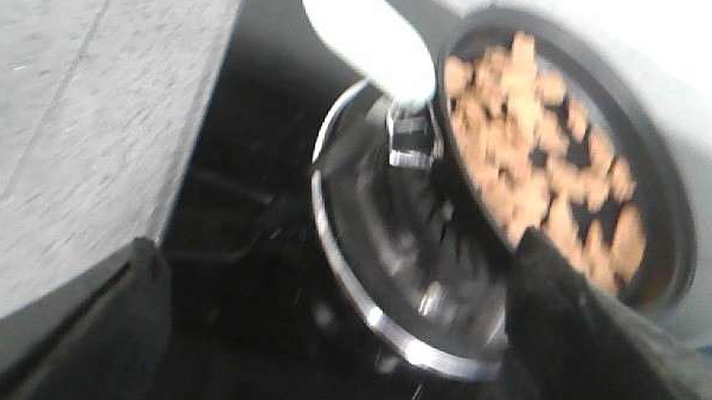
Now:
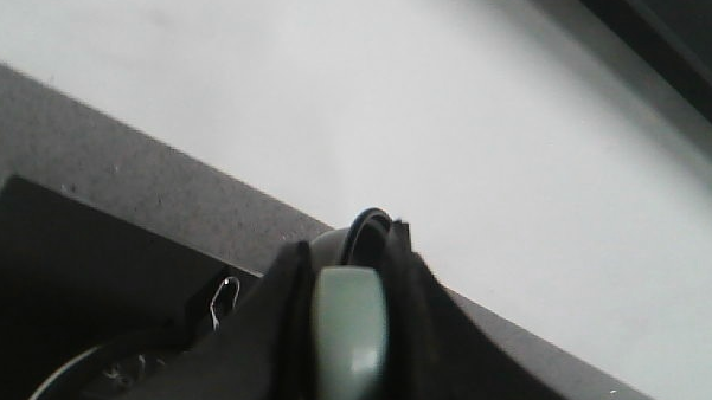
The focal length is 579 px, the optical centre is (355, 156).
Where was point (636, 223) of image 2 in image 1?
out of view
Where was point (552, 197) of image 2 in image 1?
out of view
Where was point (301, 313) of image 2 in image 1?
on the gripper
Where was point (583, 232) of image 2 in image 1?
out of view
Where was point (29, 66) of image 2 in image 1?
out of view
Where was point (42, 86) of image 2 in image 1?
out of view
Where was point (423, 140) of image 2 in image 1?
out of view
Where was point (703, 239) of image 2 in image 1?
out of view
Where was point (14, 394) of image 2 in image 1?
[321, 100]
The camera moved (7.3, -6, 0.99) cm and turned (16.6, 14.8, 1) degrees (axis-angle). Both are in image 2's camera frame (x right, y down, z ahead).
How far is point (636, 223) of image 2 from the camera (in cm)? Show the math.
Same point in image 1: out of view, so can't triangulate
Estimated depth: about 60.4 cm
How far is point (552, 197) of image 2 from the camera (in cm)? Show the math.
Same point in image 1: out of view, so can't triangulate
Estimated depth: about 57.4 cm
